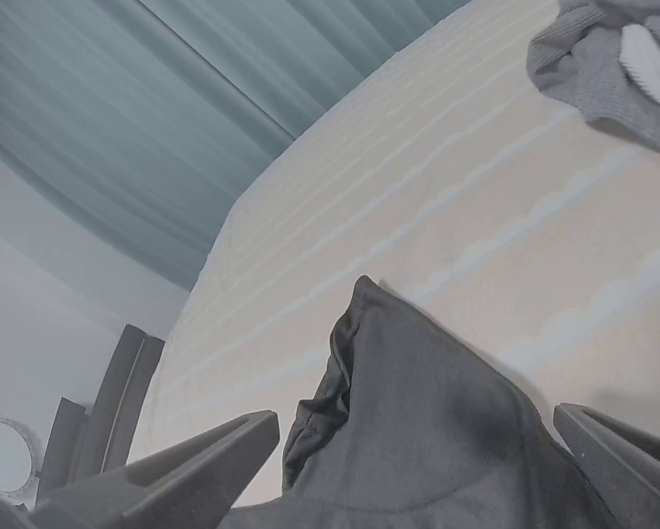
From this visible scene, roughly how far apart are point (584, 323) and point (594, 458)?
82mm

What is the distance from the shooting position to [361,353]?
0.212 meters

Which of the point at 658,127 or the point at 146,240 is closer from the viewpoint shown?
the point at 658,127

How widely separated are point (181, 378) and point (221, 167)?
117.9 cm

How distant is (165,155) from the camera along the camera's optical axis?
149.4 centimetres

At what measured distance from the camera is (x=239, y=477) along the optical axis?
3.02 inches

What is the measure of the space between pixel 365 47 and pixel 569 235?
125.6 cm

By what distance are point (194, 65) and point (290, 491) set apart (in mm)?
1525

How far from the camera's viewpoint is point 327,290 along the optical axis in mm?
321

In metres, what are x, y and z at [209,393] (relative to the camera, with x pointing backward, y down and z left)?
(-0.447, 0.193, 0.192)

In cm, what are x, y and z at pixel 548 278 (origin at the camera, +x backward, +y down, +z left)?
(-13.4, 0.8, -11.6)

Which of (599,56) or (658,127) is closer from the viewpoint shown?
(658,127)

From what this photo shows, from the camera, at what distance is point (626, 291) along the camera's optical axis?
0.096 meters

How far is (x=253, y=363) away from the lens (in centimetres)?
37.1

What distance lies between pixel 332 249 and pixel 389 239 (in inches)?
3.98

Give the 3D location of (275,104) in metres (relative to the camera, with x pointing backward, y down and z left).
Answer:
(-1.271, -0.698, 0.267)

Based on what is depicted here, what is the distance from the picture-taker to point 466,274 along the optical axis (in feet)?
0.602

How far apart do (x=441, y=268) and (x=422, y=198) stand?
9.4 cm

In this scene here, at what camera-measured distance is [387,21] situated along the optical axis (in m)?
0.973

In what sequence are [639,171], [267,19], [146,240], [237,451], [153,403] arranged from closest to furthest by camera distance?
[237,451] → [639,171] → [153,403] → [267,19] → [146,240]

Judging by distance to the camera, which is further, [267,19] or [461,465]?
[267,19]

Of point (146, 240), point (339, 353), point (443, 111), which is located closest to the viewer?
point (339, 353)

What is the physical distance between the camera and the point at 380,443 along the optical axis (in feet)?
0.532
